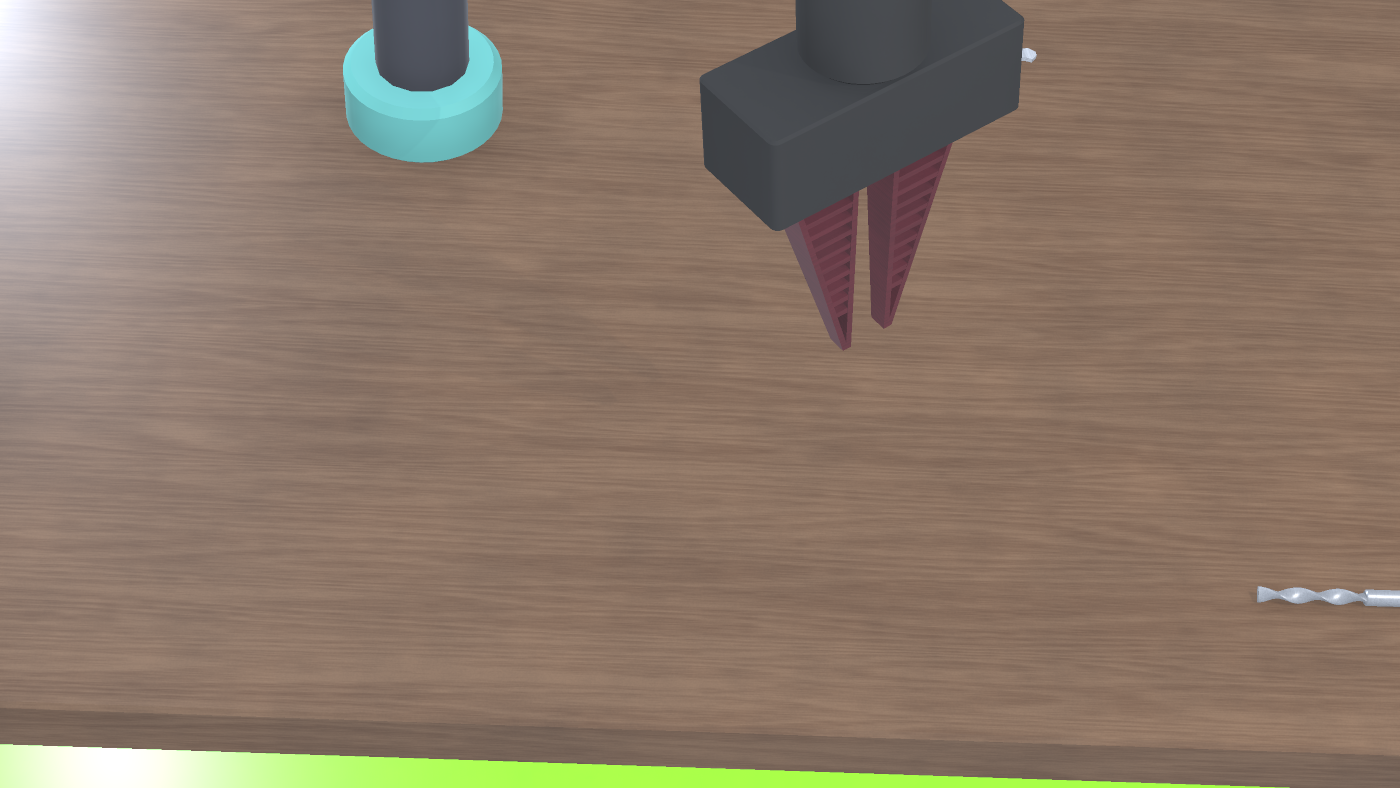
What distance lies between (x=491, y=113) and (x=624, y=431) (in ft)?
0.655

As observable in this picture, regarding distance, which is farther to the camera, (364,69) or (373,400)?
(364,69)

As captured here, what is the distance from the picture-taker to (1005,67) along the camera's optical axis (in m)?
0.938

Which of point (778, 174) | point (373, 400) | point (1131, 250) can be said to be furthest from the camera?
point (1131, 250)

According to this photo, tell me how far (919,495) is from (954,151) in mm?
225

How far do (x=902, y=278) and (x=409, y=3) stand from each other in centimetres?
29.3

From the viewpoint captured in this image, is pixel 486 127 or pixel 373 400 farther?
pixel 486 127

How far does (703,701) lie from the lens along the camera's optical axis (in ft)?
3.326

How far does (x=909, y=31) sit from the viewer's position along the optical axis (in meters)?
0.891

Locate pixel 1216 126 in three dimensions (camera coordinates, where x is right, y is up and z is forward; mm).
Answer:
(261, 135, 1264)

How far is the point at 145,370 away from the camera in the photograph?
1.119 m

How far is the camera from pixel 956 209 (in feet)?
3.983

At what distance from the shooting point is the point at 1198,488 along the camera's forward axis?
1.102 metres

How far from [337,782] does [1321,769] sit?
0.853m

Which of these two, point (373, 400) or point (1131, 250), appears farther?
point (1131, 250)

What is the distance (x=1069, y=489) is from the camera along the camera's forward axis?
3.604 feet

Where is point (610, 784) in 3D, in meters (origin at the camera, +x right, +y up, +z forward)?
(-0.061, -0.268, 1.713)

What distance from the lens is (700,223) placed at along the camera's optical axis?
119.9cm

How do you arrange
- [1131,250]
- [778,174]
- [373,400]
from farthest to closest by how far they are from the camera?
[1131,250]
[373,400]
[778,174]

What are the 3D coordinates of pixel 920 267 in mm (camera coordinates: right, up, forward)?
(105, 60, 1186)

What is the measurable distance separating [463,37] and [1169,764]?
1.559 ft

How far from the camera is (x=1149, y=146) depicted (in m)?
1.251

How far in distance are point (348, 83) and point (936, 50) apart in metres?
0.387
